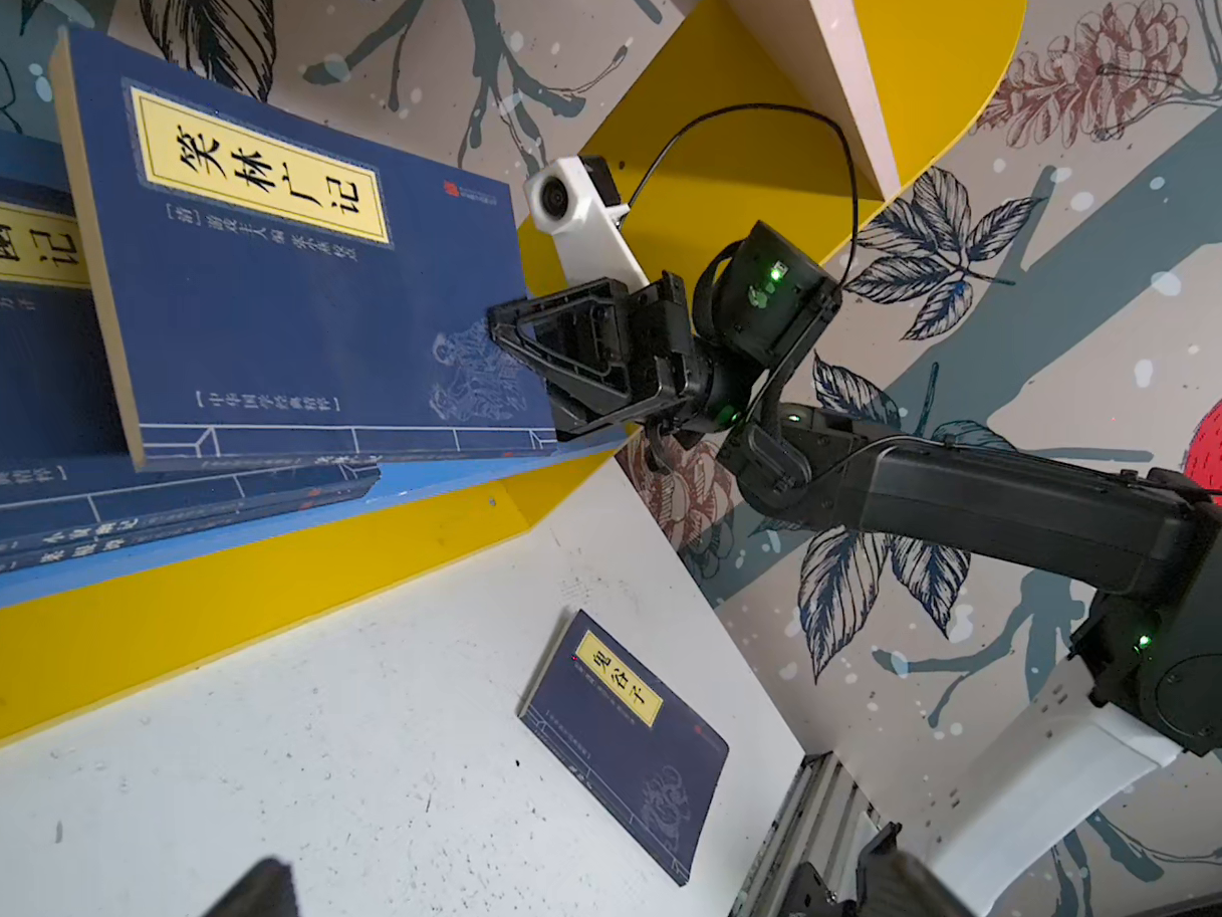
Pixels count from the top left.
Input: Does moving the yellow label at x=214, y=159 to the image centre require increasing its x-coordinate?
Output: Yes
Input: Which direction, right or left, would you tug the navy book at x=300, y=259 to get it nearer the middle of the image?
Output: Right
Input: Should a rope on the yellow label at x=214, y=159 be pulled leftwards to centre it in the frame?
Output: No
Input: If you cut the picture in two and binned the half without the navy book at x=300, y=259, which half, left or right, did you bin?
Output: Right
